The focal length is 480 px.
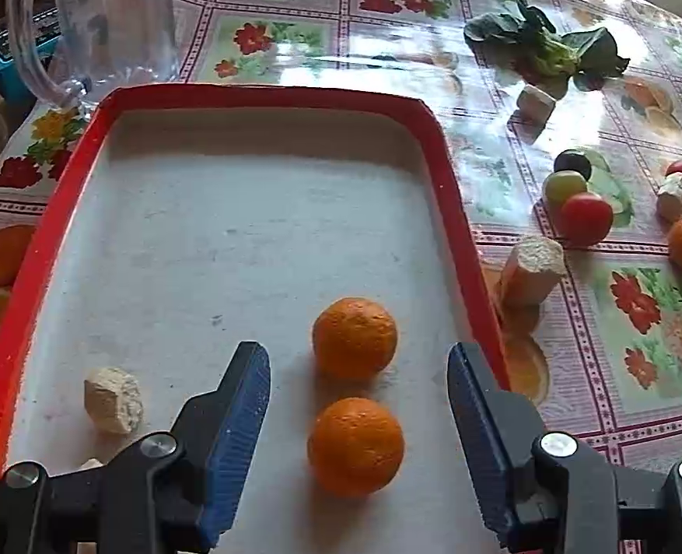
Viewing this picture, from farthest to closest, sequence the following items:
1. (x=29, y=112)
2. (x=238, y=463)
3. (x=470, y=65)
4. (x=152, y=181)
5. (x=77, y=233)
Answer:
(x=470, y=65) > (x=29, y=112) > (x=152, y=181) > (x=77, y=233) > (x=238, y=463)

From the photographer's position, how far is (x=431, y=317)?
225 millimetres

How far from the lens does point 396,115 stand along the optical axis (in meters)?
0.291

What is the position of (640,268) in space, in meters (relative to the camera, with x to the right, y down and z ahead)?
(0.189, -0.002, 0.261)

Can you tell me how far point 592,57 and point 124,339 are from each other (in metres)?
0.462

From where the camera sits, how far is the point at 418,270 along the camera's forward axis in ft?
0.792

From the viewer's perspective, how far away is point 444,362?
0.212 meters

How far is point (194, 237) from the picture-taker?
23.8cm

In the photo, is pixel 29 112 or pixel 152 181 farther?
pixel 29 112

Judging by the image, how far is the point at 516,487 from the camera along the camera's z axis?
0.073 m

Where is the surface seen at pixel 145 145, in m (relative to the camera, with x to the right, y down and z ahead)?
(-0.121, -0.078, 0.268)

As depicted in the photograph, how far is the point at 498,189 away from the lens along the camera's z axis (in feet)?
0.943

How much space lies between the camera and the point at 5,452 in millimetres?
151

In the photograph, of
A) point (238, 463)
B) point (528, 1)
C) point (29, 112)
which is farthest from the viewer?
point (528, 1)

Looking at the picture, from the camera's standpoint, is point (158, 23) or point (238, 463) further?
point (158, 23)

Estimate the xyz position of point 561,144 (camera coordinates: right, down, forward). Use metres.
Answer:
(0.168, -0.098, 0.327)

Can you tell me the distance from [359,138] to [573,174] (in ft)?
0.454

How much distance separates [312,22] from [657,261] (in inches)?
13.33

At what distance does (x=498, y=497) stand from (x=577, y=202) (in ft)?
0.738

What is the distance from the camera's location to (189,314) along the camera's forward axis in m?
0.212

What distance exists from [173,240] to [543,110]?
27.7 cm

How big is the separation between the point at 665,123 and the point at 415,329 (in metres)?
0.365

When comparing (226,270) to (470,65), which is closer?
(226,270)
